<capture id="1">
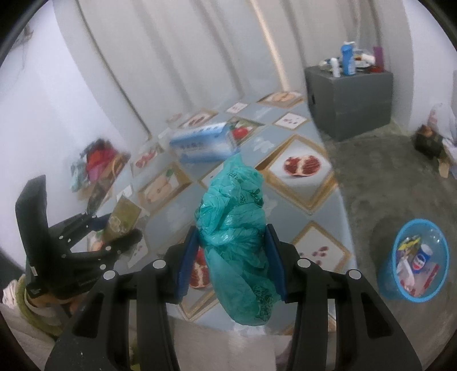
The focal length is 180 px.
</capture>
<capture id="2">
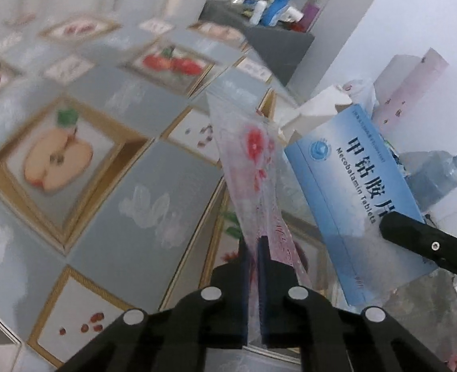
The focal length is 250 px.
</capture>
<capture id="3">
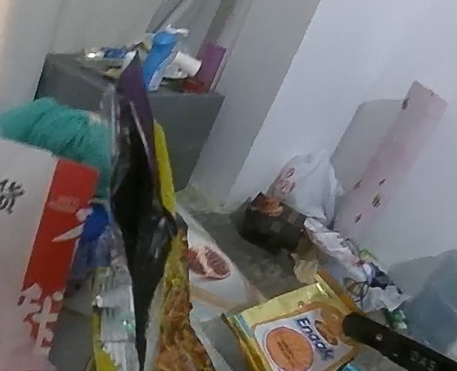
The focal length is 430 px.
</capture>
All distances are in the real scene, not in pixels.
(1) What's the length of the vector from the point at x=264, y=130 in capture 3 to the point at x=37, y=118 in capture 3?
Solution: 1262 mm
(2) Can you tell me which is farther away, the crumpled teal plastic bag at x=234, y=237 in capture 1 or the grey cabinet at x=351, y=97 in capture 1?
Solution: the grey cabinet
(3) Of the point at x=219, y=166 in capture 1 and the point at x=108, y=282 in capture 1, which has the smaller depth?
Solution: the point at x=108, y=282 in capture 1
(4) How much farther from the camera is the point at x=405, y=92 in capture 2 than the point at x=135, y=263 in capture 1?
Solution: 908 mm
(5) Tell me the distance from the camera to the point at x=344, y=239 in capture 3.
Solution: 1613 mm
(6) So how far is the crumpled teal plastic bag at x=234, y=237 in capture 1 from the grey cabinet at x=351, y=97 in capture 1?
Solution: 923 mm
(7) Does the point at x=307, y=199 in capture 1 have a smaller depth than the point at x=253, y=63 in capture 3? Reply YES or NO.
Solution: YES
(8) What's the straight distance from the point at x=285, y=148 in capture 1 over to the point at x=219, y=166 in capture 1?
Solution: 112 mm
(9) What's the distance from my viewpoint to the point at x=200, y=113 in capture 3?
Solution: 1388 mm
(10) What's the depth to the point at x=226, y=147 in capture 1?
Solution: 296 mm
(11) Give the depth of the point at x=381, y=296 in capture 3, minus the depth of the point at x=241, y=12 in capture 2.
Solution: 552 mm
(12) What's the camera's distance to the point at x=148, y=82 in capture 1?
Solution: 993 mm
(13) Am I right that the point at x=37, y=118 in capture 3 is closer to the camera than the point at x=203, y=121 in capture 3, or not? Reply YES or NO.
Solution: YES
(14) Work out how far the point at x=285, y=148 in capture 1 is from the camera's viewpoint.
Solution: 266 mm
